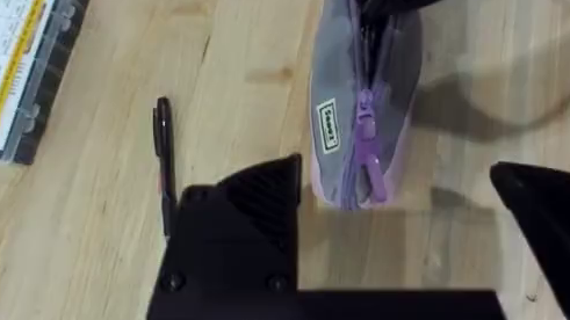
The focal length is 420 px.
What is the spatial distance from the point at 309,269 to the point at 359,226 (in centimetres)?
5.5

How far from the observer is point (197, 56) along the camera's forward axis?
16.27 inches

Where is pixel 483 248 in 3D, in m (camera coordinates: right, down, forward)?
(0.161, 0.072, 0.340)

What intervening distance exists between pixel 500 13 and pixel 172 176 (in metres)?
0.338

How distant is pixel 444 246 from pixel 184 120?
0.840 ft

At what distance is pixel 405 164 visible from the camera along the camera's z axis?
362 mm

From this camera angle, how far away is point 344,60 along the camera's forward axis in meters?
0.304

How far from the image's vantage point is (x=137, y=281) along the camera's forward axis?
0.373 meters

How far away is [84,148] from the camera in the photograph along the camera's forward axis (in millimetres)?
408

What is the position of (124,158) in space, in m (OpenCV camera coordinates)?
(-0.148, -0.002, 0.400)

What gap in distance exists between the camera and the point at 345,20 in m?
0.308

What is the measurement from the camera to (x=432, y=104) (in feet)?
1.218

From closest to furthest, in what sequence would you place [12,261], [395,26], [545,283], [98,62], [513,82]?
1. [395,26]
2. [545,283]
3. [513,82]
4. [12,261]
5. [98,62]

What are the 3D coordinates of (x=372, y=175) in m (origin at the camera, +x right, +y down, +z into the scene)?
(0.063, 0.011, 0.304)

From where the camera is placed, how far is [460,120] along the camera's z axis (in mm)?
365

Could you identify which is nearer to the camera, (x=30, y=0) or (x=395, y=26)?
(x=395, y=26)

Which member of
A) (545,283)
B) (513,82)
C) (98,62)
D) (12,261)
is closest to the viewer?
(545,283)

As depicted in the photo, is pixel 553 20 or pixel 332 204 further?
pixel 553 20

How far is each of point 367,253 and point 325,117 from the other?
0.119 m

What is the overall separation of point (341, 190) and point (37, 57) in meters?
0.306

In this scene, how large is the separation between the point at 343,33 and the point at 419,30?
75mm

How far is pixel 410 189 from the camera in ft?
1.174
